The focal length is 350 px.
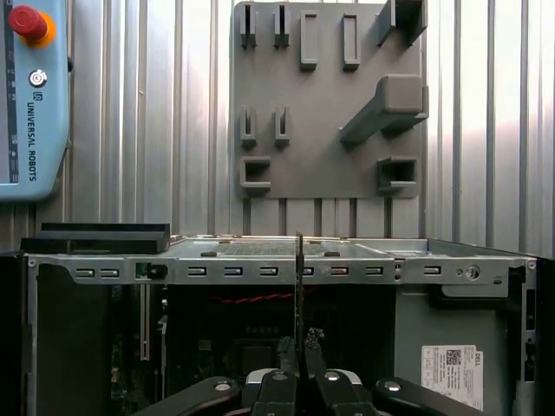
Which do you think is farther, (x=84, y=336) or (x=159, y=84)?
(x=159, y=84)

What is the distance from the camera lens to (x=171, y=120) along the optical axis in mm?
378

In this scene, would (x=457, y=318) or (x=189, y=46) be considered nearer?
(x=457, y=318)

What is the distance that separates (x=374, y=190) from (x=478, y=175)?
12.3 cm

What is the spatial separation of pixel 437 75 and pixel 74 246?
1.309 feet

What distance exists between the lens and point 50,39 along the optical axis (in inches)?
13.38

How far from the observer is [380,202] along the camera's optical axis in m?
0.384

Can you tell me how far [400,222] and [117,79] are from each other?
35.1 centimetres

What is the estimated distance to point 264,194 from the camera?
1.226 ft

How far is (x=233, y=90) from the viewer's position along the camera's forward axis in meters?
0.376

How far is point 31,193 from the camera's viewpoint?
13.39 inches

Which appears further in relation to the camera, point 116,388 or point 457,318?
point 116,388

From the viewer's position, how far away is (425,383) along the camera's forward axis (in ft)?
0.756

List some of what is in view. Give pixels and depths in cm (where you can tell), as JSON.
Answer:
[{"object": "ram", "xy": [299, 287]}, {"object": "teach pendant", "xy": [30, 96], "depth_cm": 34.0}]

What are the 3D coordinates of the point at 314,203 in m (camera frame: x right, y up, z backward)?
(0.042, 0.010, -0.381)

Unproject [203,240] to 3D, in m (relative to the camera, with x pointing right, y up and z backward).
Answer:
(-0.069, -0.026, -0.327)

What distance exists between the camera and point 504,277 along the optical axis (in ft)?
0.719

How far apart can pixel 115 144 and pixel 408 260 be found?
322mm
